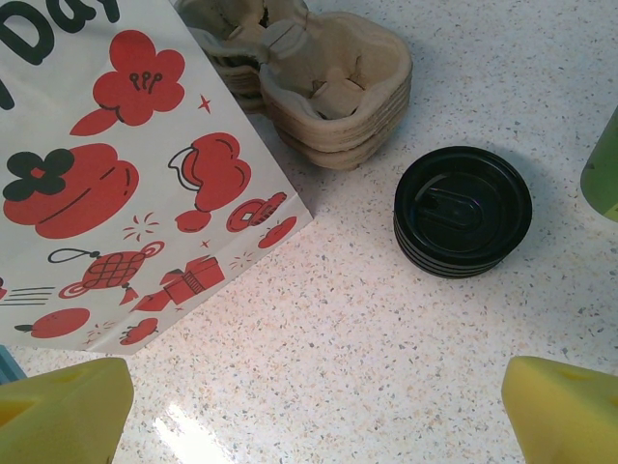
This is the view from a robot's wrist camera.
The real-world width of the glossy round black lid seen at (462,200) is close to 0.089 m.
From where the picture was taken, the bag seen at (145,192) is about 0.203 m away.
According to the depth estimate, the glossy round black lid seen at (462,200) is 0.276 m from the camera.
